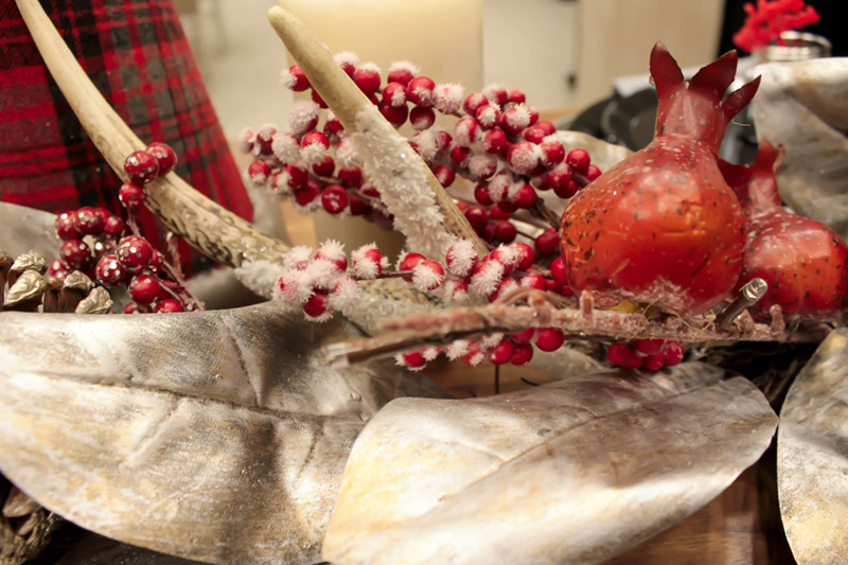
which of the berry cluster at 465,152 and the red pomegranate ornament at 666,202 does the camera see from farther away the berry cluster
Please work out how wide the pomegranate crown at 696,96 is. roughly 3.4 cm
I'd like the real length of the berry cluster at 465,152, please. roughly 14.7 cm
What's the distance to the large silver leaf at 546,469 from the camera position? roughly 27.4 cm
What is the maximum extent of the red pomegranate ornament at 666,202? roughly 8.5 cm
